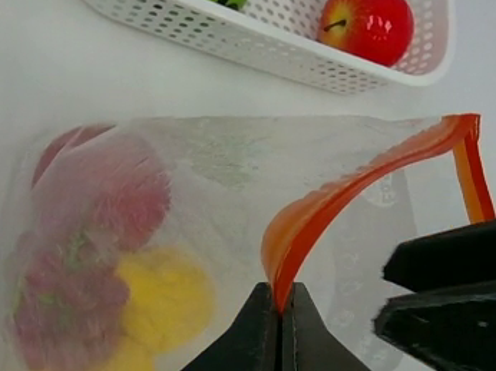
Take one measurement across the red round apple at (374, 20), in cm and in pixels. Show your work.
True size ≈ 8.0 cm
Edges: (328, 3), (413, 35)
Size in pixels = √((413 − 328)² + (35 − 3)²) = 91 px
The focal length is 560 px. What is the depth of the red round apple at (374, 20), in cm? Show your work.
Distance from the camera = focal length × true size / size in pixels = 560 × 8.0 / 91 = 49.2 cm
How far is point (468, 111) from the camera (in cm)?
63.8
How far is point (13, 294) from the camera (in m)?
0.331
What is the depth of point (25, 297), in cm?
32.7
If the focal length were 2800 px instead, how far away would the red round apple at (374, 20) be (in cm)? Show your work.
Distance from the camera = focal length × true size / size in pixels = 2800 × 8.0 / 91 = 246.2 cm
